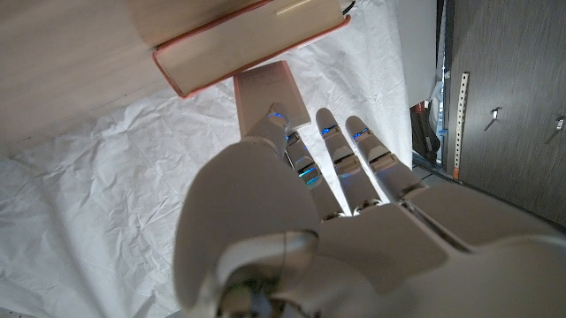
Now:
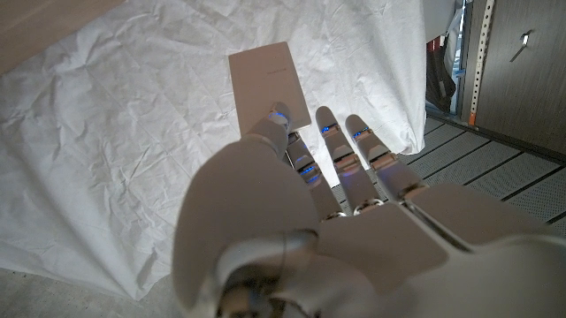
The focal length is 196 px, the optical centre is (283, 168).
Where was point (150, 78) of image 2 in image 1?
[179, 142]
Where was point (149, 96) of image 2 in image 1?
[175, 156]
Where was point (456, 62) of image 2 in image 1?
[439, 122]
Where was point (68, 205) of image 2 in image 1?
[82, 247]
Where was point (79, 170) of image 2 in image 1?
[100, 215]
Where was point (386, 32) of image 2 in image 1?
[378, 114]
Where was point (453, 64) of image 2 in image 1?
[437, 123]
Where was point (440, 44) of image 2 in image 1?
[425, 106]
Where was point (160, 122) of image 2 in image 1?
[181, 177]
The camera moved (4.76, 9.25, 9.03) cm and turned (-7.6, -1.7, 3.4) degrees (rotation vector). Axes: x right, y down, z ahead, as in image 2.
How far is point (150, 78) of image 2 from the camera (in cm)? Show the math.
In image 1: (179, 142)
Lens distortion: small, but non-square pixels can throw off triangulation
Estimated depth: about 57.3 cm
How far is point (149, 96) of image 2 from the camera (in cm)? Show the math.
In image 1: (175, 156)
Lens distortion: small, but non-square pixels can throw off triangulation
Estimated depth: about 59.2 cm
